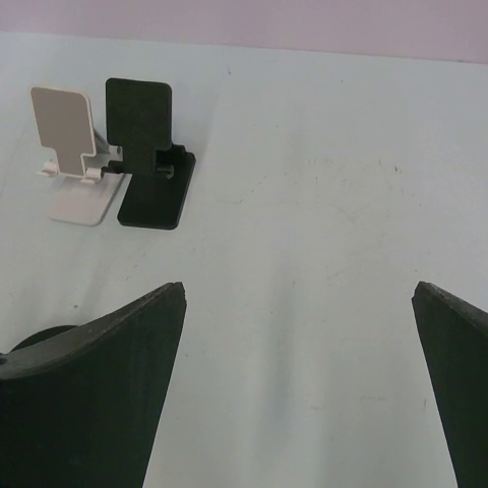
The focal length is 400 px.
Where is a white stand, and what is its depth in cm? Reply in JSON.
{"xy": [63, 111], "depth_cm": 40.2}
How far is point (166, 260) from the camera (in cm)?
43.5
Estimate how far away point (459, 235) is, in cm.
46.4
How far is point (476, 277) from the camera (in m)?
0.44
